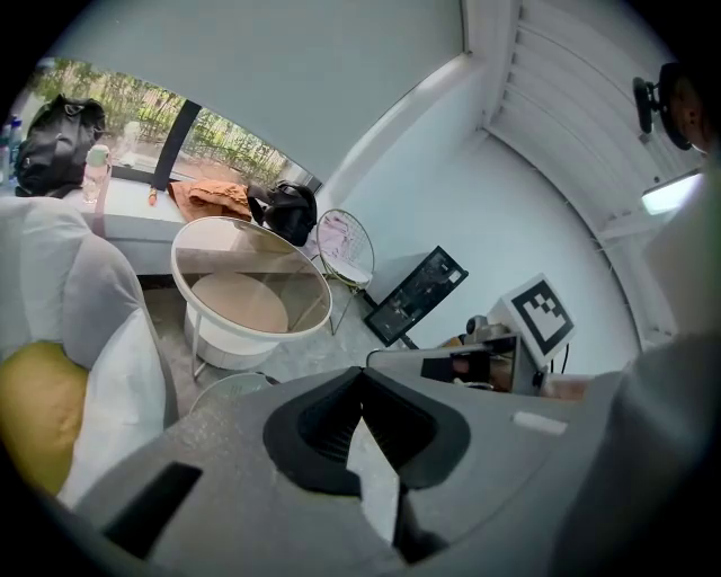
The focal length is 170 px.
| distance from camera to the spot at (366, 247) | 134 cm. |
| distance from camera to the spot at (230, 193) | 61 cm. |
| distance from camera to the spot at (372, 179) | 111 cm. |
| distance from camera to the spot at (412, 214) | 188 cm. |
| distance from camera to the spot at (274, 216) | 90 cm. |
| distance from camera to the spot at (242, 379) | 39 cm. |
